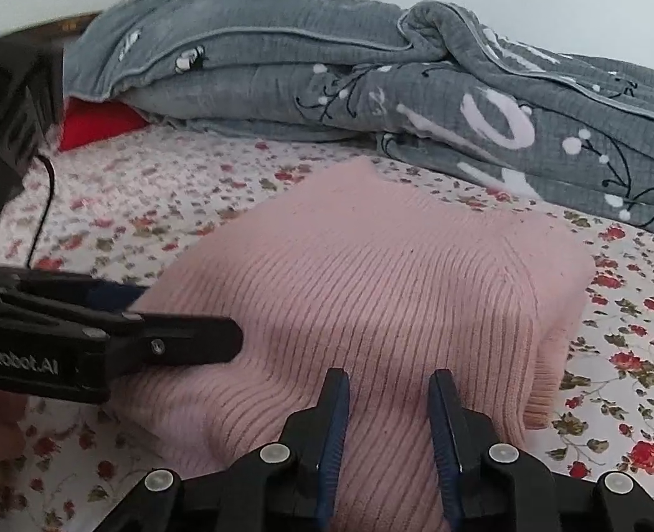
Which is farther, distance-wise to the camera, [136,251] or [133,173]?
[133,173]

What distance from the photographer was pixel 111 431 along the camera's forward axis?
0.467 feet

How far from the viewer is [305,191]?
0.901ft

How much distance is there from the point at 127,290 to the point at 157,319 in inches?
3.08

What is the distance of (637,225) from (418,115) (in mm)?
295

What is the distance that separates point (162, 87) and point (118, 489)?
70.8cm

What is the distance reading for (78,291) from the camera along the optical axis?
0.169 meters

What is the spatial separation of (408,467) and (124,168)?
1.882 feet

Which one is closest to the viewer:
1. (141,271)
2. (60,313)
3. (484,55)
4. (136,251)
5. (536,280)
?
(60,313)

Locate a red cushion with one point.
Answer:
(95, 124)

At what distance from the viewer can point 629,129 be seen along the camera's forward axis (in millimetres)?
309

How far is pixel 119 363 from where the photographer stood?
10.1 centimetres

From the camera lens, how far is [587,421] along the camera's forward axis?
0.134 metres

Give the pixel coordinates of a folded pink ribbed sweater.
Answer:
(382, 283)

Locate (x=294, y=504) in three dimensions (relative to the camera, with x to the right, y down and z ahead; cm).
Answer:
(-0.8, 4.8, 6.7)

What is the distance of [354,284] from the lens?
157 mm

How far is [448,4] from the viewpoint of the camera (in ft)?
1.443

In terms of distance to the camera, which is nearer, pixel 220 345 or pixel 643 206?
pixel 220 345

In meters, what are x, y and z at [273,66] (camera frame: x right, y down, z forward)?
(-0.091, -0.301, 0.527)

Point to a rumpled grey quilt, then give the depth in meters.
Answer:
(506, 121), 0.388 meters
